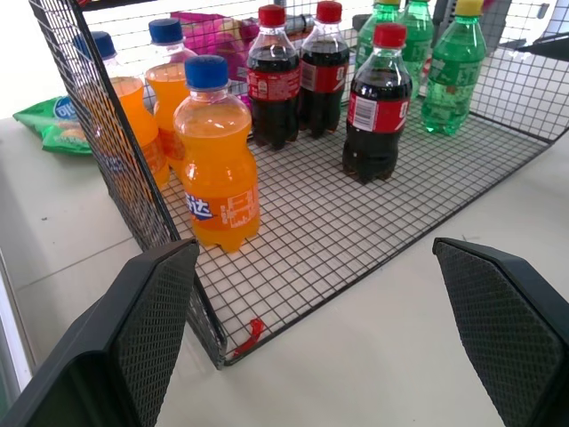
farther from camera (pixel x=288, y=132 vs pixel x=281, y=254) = pixel x=288, y=132
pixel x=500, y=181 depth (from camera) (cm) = 39.1
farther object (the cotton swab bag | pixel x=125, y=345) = Not in frame
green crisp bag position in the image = x=49, y=124
